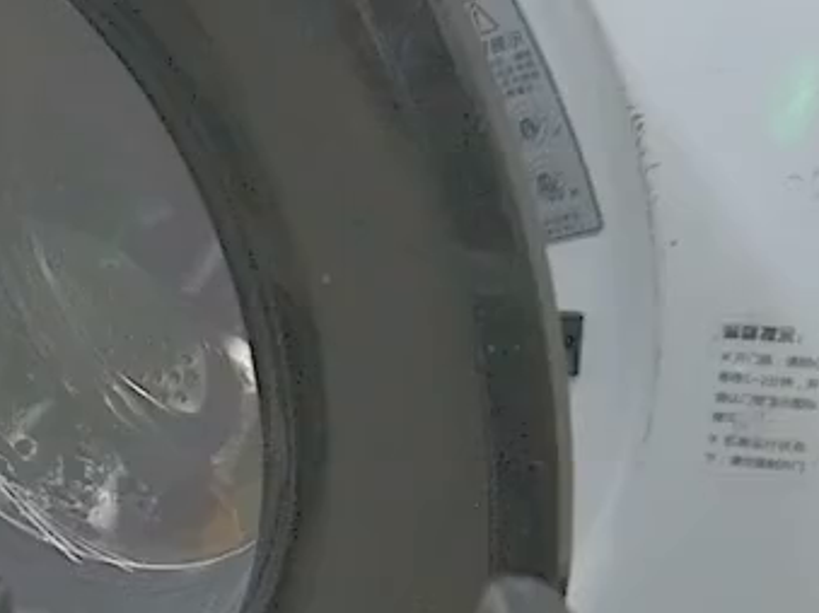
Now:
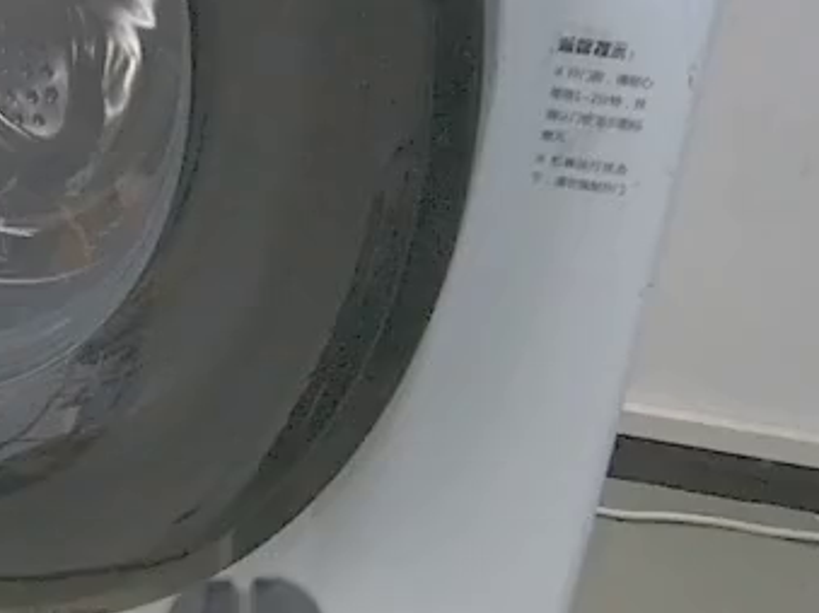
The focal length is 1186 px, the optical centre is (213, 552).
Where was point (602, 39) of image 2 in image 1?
[768, 325]
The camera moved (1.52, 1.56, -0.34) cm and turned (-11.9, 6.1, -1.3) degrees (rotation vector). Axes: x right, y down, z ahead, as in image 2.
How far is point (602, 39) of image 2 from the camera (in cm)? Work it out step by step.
In image 1: (768, 325)
Lens distortion: small
Corrected for the turn = (768, 325) rotated by (11.9, -6.1, 1.3) degrees = (657, 83)
Shift in x = 657 - 602 = 55 px
Pixels from centre = 657 - 213 = 444 px
Depth = (focal length · move right - pixels from centre · move ahead) / shift = (1186 · 1.52 - 444 · (-0.34)) / 55 = (1802.72 - (-150.96)) / 55 = 1953.68 / 55 = 35.5 cm
